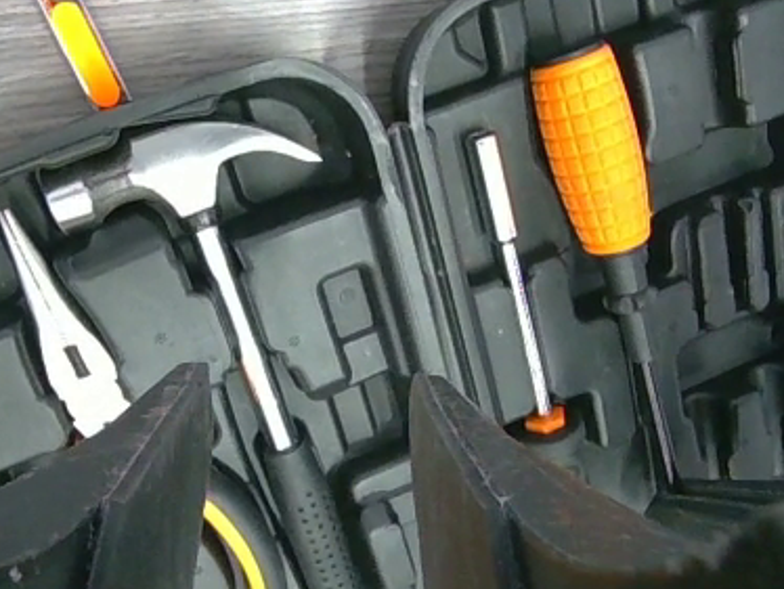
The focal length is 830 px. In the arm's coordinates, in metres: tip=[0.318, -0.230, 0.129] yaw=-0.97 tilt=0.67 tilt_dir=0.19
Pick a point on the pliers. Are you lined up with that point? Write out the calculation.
Pliers: at (78, 361)
Where the gripper would land if lowered vertically: (216, 267)
Gap right in the image ≈ -0.039 m
Gap up in the image ≈ -0.025 m
Image right, in the arm's axes = (cos(yaw), sin(yaw)) = (cos(-0.97), sin(-0.97)) = (0.565, -0.825)
Image up, in the arm's axes = (-sin(yaw), cos(yaw)) = (0.825, 0.565)
Move = gap right × image right + gap up × image up = -0.039 × (0.565, -0.825) + (-0.025) × (0.825, 0.565) = (-0.043, 0.018) m
New position = tip + move = (0.318, -0.230) + (-0.043, 0.018) = (0.275, -0.212) m
Length of the move = √((-0.043)² + 0.018²) = 0.047 m
Lined up (within 0.02 m)? 0.047 ≥ 0.02, so no
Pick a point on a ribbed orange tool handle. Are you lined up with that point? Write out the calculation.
Ribbed orange tool handle: at (592, 139)
Where the gripper would land if lowered vertically: (216, 267)
Gap right in the image ≈ 0.112 m
Gap up in the image ≈ 0.034 m
Image right, in the arm's axes = (cos(yaw), sin(yaw)) = (cos(-0.97), sin(-0.97)) = (0.565, -0.825)
Image up, in the arm's axes = (-sin(yaw), cos(yaw)) = (0.825, 0.565)
Move = gap right × image right + gap up × image up = 0.112 × (0.565, -0.825) + 0.034 × (0.825, 0.565) = (0.091, -0.073) m
New position = tip + move = (0.318, -0.230) + (0.091, -0.073) = (0.409, -0.303) m
Length of the move = √(0.091² + (-0.073)²) = 0.117 m
Lined up (within 0.02 m)? 0.117 ≥ 0.02, so no
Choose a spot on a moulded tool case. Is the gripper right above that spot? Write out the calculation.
Moulded tool case: at (367, 260)
Where the gripper would land if lowered vertically: (216, 267)
Gap right in the image ≈ 0.044 m
Gap up in the image ≈ 0.000 m
Image right, in the arm's axes = (cos(yaw), sin(yaw)) = (cos(-0.97), sin(-0.97)) = (0.565, -0.825)
Image up, in the arm's axes = (-sin(yaw), cos(yaw)) = (0.825, 0.565)
Move = gap right × image right + gap up × image up = 0.044 × (0.565, -0.825) + 0.000 × (0.825, 0.565) = (0.025, -0.036) m
New position = tip + move = (0.318, -0.230) + (0.025, -0.036) = (0.343, -0.266) m
Length of the move = √(0.025² + (-0.036)²) = 0.044 m
Lined up (within 0.02 m)? 0.044 ≥ 0.02, so no
